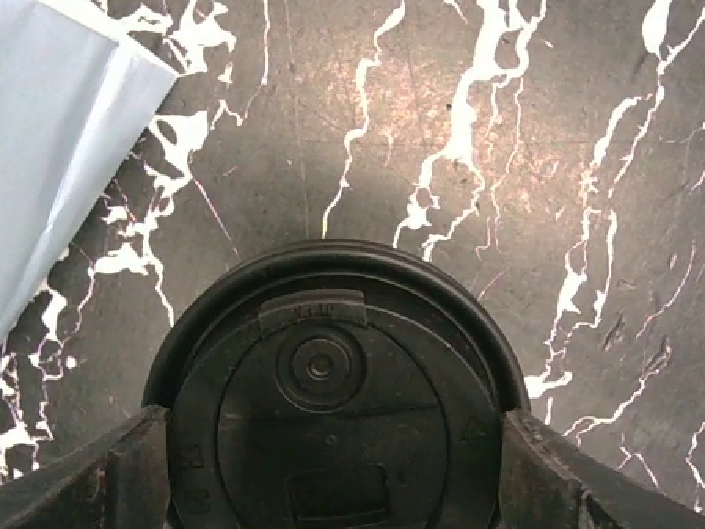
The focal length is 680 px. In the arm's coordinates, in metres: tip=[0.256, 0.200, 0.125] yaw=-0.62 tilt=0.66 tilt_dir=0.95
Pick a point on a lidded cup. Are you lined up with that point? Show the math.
Lidded cup: at (335, 477)
Spot straight below the gripper: (334, 423)
Error right in the image: about 0.001 m
Error up in the image: about -0.010 m
Image right, in the arm's axes = (cos(yaw), sin(yaw)) = (cos(-0.62), sin(-0.62)) = (0.814, -0.581)
Image up, in the arm's axes = (-sin(yaw), cos(yaw)) = (0.581, 0.814)
Move = error right * image right + error up * image up = 0.001 * (0.814, -0.581) + (-0.010) * (0.581, 0.814) = (-0.005, -0.009) m
Goal = tip + move = (0.256, 0.200) + (-0.005, -0.009) = (0.251, 0.191) m
Length of the move = sqrt((-0.005)^2 + (-0.009)^2) = 0.010 m
Lined up (within 0.02 m)? 0.010 < 0.02, so yes
